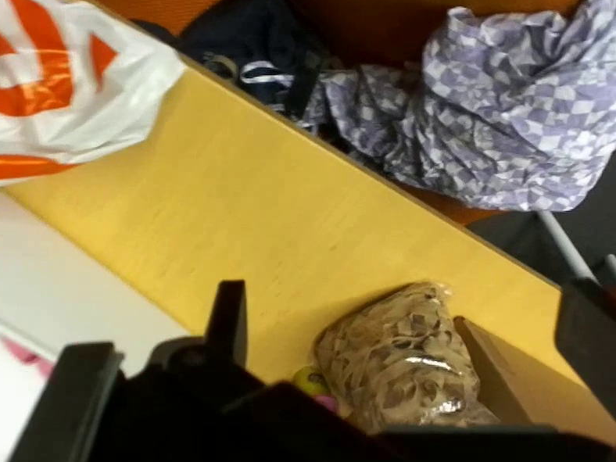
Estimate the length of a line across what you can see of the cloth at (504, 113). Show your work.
Actual span ≈ 21.2 cm
Edges: (466, 8), (540, 209)
Apparent span = √((540 − 466)² + (209 − 8)²) = 214 px
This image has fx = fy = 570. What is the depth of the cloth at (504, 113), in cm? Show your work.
Depth = focal length × actual span ÷ apparent span = 570 × 21.2 ÷ 214 = 56.5 cm
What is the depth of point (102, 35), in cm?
41.5
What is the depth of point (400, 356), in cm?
57.5
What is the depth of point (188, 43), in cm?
76.9
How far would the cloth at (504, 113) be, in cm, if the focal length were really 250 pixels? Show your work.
Depth = focal length × actual span ÷ apparent span = 250 × 21.2 ÷ 214 = 24.8 cm
